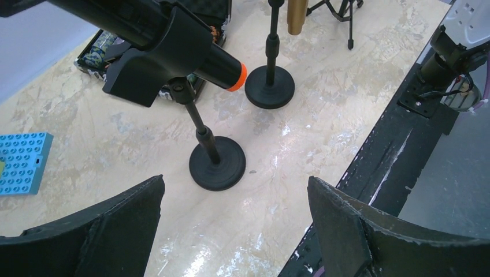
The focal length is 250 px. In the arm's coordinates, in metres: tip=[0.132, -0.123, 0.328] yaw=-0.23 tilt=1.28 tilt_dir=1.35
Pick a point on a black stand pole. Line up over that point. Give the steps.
Black stand pole: at (269, 85)
Going straight down, the gripper lands at: (252, 231)
Error right in the image ≈ 0.040 m
Error up in the image ≈ 0.296 m
Image right, in the arm's axes = (cos(yaw), sin(yaw)) = (cos(-0.23), sin(-0.23)) = (0.974, -0.228)
Image up, in the arm's axes = (-sin(yaw), cos(yaw)) = (0.228, 0.974)
Move = error right × image right + error up × image up = 0.040 × (0.974, -0.228) + 0.296 × (0.228, 0.974) = (0.106, 0.279) m
Goal = tip + move = (0.132, -0.123) + (0.106, 0.279) = (0.238, 0.156) m
Length of the move = √(0.106² + 0.279²) = 0.298 m
Lined up before moving (within 0.02 m)? 0.298 ≥ 0.02, so no
